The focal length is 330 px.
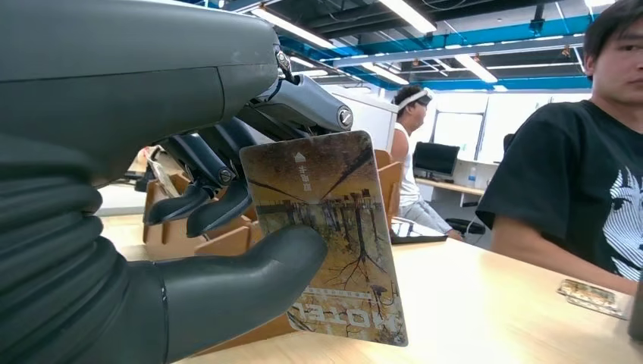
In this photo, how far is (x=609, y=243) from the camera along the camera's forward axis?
594 millimetres

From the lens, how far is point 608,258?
0.592 metres
